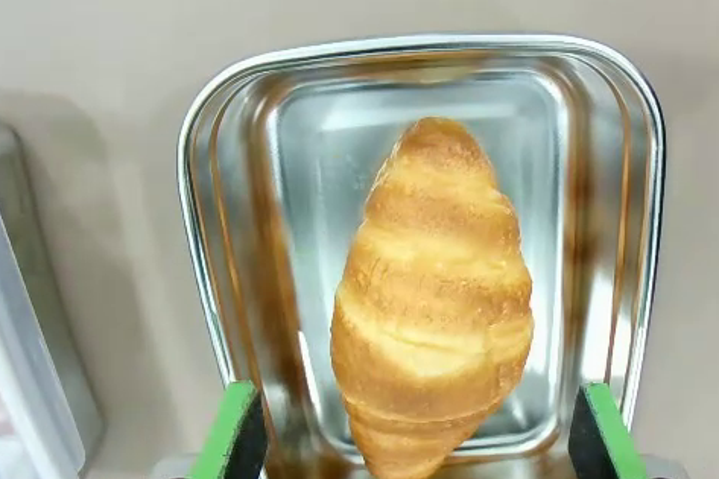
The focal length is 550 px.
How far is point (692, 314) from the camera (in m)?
0.215
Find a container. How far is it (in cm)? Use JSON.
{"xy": [288, 136], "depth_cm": 18.5}
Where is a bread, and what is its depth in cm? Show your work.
Location: (433, 318)
Opposite edges: (335, 302), (529, 302)
Apparent span = 529 − 335 = 194 px
Physical span ≈ 6.1 cm
Distance = focal length × physical span / apparent span = 550 × 6.1 / 194 = 17.3 cm
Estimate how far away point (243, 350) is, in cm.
16.5
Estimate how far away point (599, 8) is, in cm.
17.1
